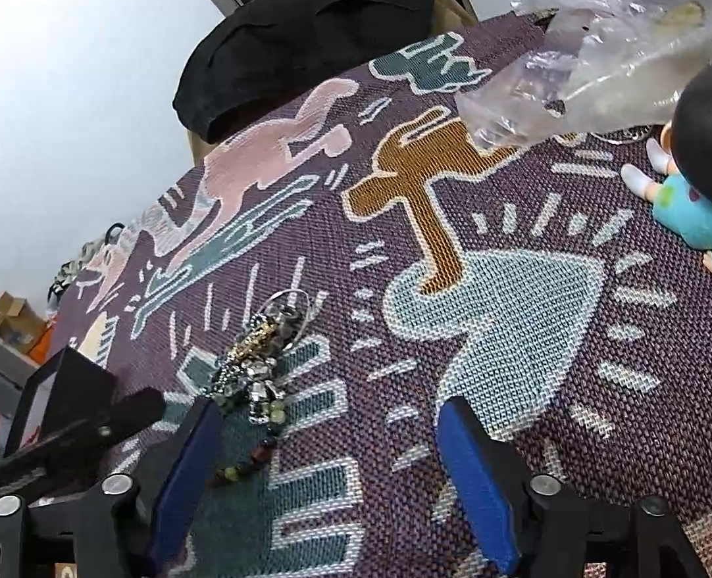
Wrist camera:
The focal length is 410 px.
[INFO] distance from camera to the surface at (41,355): 209.0 centimetres
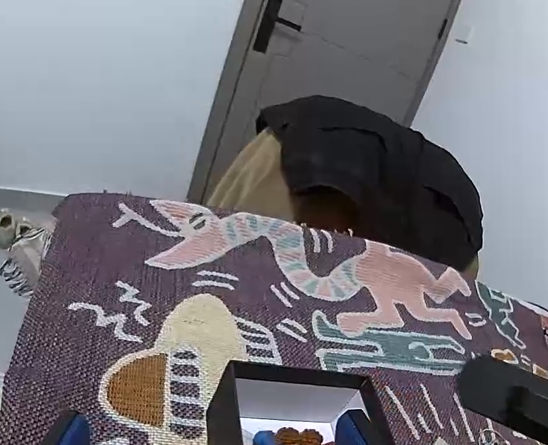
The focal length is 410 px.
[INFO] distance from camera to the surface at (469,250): 73.7 centimetres
